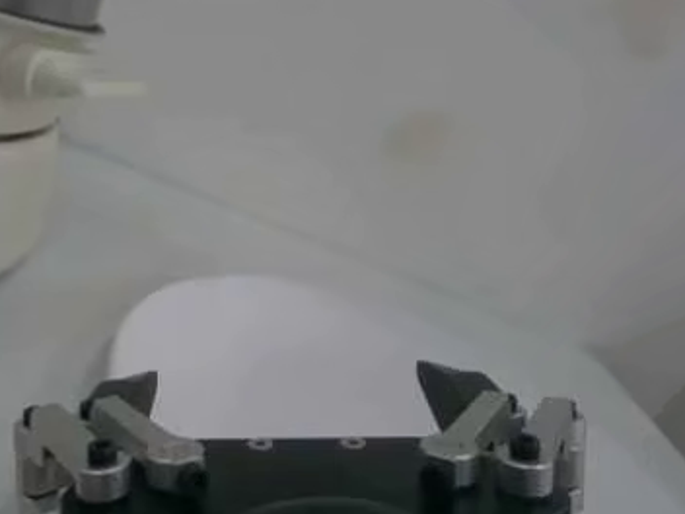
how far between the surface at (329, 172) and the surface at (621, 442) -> around 35.2 cm
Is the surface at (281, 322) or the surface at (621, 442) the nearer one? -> the surface at (281, 322)
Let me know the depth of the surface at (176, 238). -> around 53.5 cm
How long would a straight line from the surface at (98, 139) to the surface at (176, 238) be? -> around 20.3 cm
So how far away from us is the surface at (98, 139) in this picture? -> around 65.8 cm
